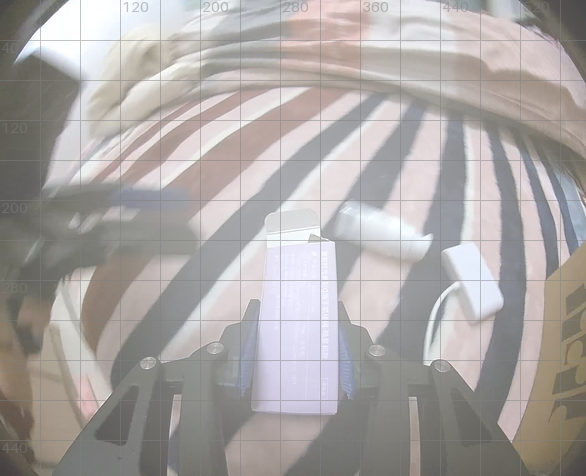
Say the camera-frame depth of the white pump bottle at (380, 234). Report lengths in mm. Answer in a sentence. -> In this image, the depth of the white pump bottle at (380, 234) is roughly 131mm.
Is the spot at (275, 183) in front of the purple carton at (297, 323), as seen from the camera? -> No
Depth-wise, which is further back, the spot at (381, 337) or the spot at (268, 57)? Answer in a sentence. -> Between the spot at (381, 337) and the spot at (268, 57), the greater distance from the camera belongs to the spot at (268, 57).
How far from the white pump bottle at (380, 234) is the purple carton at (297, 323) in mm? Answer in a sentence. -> The vector from the purple carton at (297, 323) to the white pump bottle at (380, 234) has a length of 75mm.
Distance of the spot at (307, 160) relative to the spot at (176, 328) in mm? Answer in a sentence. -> The direct distance between the spot at (176, 328) and the spot at (307, 160) works out to 181mm.
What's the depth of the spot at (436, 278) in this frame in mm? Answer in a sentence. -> The distance between the lens and the spot at (436, 278) is 124mm.
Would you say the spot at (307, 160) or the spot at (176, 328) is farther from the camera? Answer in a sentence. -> Comparing the spot at (176, 328) and the spot at (307, 160), the more distant object is the spot at (307, 160).
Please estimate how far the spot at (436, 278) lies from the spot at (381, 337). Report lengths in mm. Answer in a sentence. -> The spot at (436, 278) and the spot at (381, 337) are 54mm apart.
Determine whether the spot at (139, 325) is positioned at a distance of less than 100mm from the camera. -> No
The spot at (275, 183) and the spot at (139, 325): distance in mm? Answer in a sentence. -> The distance from the spot at (275, 183) to the spot at (139, 325) is 160mm.
